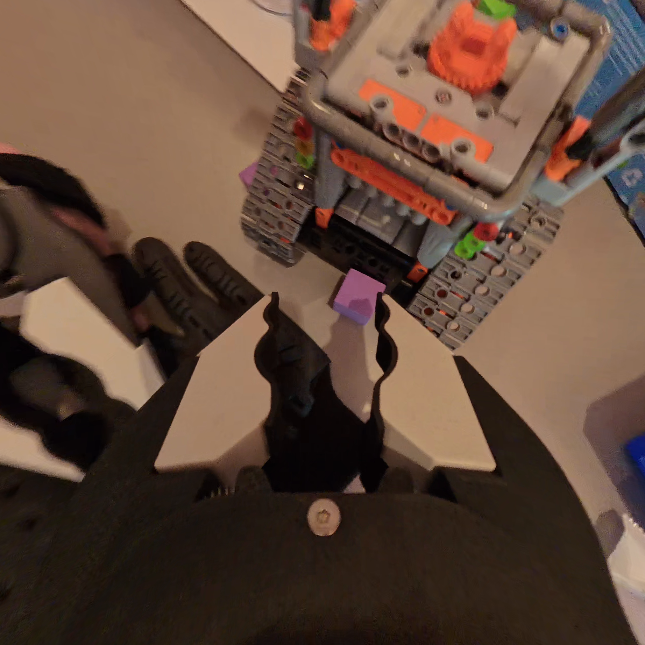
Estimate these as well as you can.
Q: If I drew a straight line from the surface at (421,460) to the surface at (393,222), how long would it be?
A: 135 millimeters
Q: Roughly how far is the surface at (365,292) from the surface at (506,158) in the actual scene?
A: 99 millimeters
Q: Work out how far the surface at (224,452) is from the surface at (431,413).
A: 51 millimeters
Q: Along the viewing direction, how far away is the surface at (393,222)?
A: 163 millimeters
